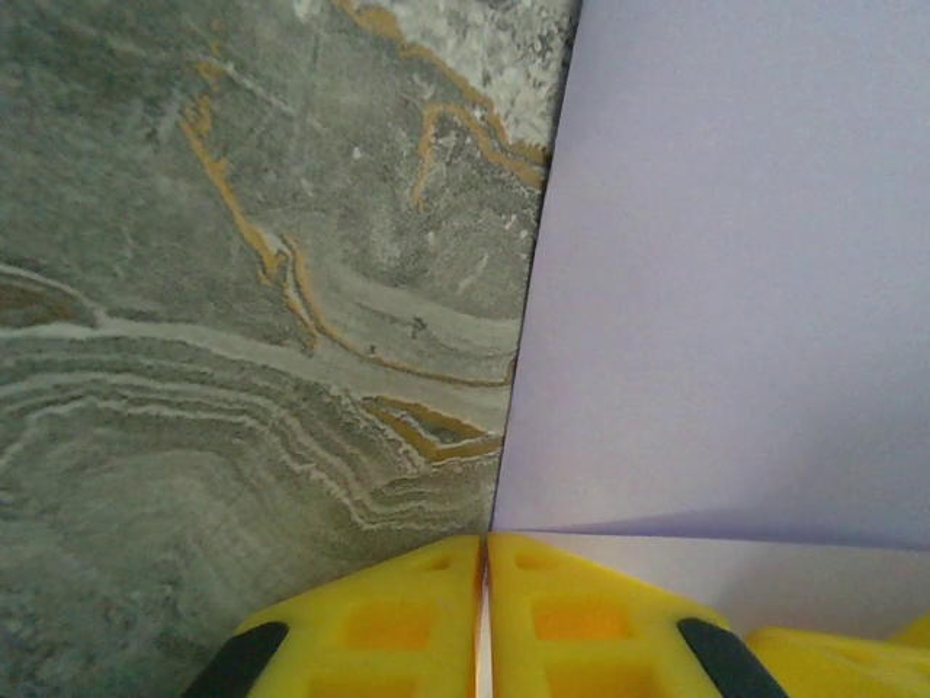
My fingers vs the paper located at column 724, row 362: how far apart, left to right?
right 4.0 centimeters
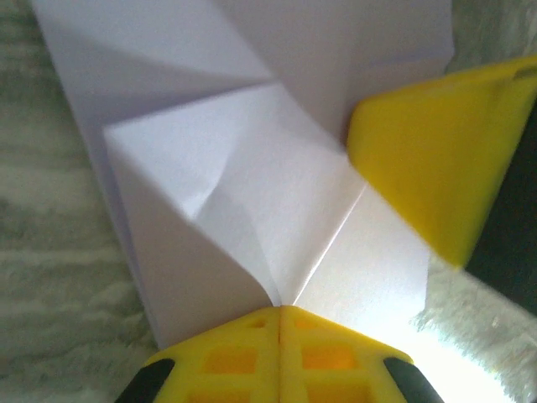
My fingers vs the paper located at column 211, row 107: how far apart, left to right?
left 1.3 centimeters
